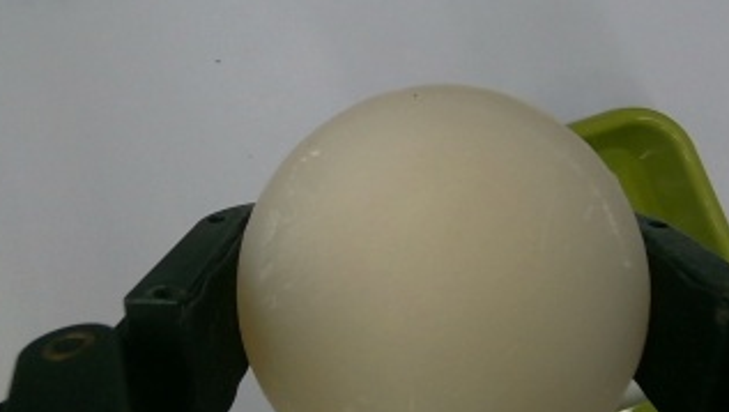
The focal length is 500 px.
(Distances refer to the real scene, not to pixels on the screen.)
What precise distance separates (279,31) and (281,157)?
0.058 meters

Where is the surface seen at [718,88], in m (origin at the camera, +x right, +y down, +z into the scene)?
(0.153, -0.051, 0.209)

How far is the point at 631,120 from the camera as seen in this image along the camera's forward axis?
172mm

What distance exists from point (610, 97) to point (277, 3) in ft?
0.497

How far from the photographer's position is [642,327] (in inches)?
2.93

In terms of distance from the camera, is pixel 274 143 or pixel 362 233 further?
pixel 274 143

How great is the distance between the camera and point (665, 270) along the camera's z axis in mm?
74

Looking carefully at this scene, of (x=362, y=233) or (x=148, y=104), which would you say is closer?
(x=362, y=233)

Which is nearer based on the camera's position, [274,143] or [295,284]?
[295,284]

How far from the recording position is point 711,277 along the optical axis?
0.069m

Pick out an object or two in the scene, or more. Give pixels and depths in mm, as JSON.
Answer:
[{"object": "cream-white ball", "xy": [442, 277], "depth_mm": 68}]

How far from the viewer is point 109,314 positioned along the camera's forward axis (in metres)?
0.201

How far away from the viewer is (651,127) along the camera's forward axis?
17.3cm

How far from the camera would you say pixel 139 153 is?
213 mm

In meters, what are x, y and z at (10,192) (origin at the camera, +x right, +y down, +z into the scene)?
(-0.148, -0.006, 0.211)

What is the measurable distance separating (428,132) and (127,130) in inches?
7.16

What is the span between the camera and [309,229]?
7.2cm

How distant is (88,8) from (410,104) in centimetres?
21.2
